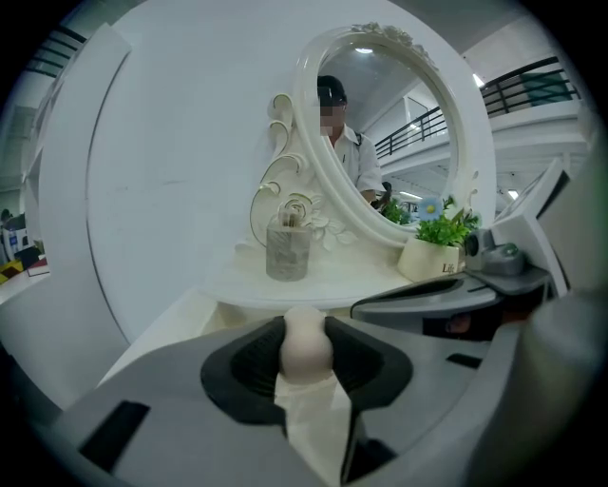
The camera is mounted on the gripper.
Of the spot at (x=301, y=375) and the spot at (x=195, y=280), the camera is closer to the spot at (x=301, y=375).
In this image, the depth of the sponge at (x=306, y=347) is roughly 0.079 m.
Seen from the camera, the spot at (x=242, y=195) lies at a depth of 0.268 m.
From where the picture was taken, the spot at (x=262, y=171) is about 0.253 m away.
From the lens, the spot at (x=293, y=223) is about 0.205 m away.
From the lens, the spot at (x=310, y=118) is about 0.219 m away.
